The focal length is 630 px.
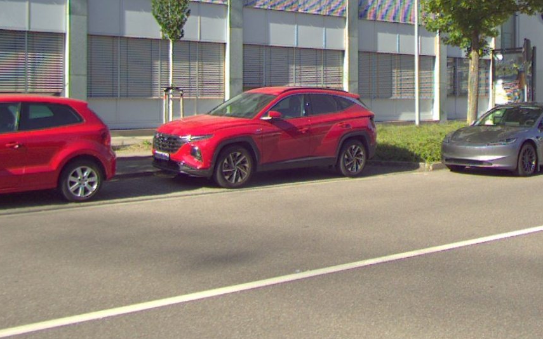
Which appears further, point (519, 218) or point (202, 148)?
point (202, 148)

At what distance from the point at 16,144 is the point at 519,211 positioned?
6608 mm

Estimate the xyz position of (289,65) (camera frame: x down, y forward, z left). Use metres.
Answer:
(-3.73, 23.18, -0.70)

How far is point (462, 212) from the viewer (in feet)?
25.8

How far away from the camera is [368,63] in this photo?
25393mm

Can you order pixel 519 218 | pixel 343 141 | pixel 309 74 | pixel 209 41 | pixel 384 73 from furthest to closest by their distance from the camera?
1. pixel 384 73
2. pixel 309 74
3. pixel 209 41
4. pixel 343 141
5. pixel 519 218

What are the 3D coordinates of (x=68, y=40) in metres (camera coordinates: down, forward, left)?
(-3.60, 18.26, 5.88)

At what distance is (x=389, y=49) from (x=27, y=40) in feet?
47.6

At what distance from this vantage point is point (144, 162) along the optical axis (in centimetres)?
1237

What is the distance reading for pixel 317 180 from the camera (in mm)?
11318

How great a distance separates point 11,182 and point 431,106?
2215cm

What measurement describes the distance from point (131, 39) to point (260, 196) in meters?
11.9

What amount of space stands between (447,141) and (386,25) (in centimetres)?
1437

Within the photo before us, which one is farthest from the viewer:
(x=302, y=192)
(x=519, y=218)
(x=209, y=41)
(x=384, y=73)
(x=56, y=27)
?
(x=384, y=73)

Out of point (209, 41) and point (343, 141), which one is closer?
point (343, 141)

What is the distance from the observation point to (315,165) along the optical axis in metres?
13.1

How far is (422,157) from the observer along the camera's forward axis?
13.5 m

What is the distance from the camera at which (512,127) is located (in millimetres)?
12129

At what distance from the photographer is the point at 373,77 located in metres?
25.7

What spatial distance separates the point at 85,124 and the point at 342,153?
4.90m

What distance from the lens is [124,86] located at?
19703 mm

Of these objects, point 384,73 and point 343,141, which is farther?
point 384,73

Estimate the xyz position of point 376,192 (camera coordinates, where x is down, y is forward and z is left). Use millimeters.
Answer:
(346, 9918, -1670)
